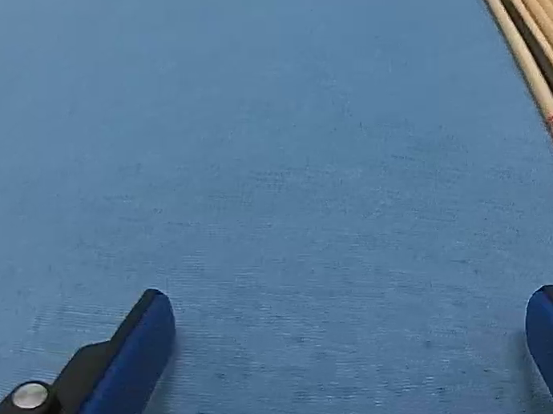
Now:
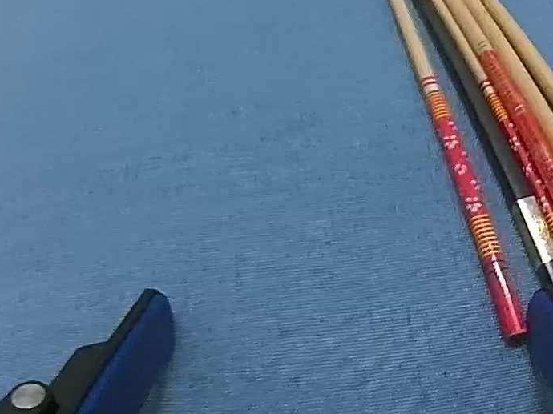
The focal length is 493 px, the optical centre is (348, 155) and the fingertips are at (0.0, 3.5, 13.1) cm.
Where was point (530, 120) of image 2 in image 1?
out of view
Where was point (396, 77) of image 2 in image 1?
[488, 105]
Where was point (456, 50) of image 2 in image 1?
out of view
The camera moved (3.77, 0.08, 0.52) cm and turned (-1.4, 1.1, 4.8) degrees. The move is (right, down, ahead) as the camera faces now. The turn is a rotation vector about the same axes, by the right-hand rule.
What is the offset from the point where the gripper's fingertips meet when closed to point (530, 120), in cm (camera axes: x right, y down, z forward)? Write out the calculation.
In image 1: out of view, so can't triangulate
Depth by eye ≈ 14.5 cm
Right of the camera ≈ 5.6 cm
Down from the camera ≈ -1.1 cm
From the fingertips = (right, down, depth) - fingertips = (5.6, -1.1, 14.5) - (0.0, 3.5, 13.1) = (5.6, -4.6, 1.4) cm
Would the fingertips close on that exact spot? no
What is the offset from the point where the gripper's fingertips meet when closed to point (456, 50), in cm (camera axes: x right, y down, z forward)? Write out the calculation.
In image 1: out of view, so can't triangulate
Depth by eye ≈ 17.4 cm
Right of the camera = (x - centre x) * depth / focal length = (456 - 348) * 17.4 / 493 = 3.8 cm
Down from the camera = (y - centre y) * depth / focal length = (50 - 155) * 17.4 / 493 = -3.7 cm
From the fingertips = (right, down, depth) - fingertips = (3.8, -3.7, 17.4) - (0.0, 3.5, 13.1) = (3.8, -7.2, 4.3) cm
Would the fingertips close on that exact spot? no
